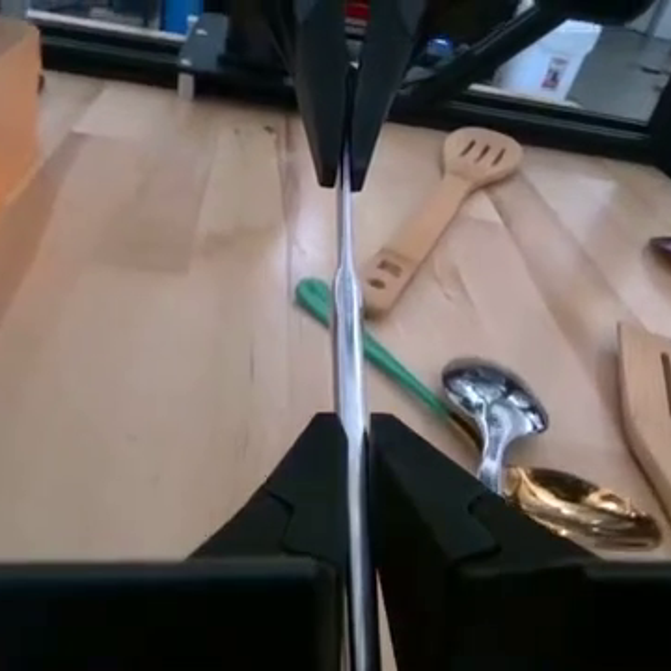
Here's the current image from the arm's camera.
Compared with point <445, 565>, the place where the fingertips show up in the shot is higher.
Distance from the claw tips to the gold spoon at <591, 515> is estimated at 13.2 cm.
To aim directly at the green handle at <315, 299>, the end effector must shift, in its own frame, down.
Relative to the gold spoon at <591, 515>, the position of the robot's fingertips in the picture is higher.
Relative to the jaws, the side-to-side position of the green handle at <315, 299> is 0.4 cm left.
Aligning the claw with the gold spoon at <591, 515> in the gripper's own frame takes 8.7 cm right and 6.8 cm down.
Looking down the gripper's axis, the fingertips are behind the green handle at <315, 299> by 18.4 cm.
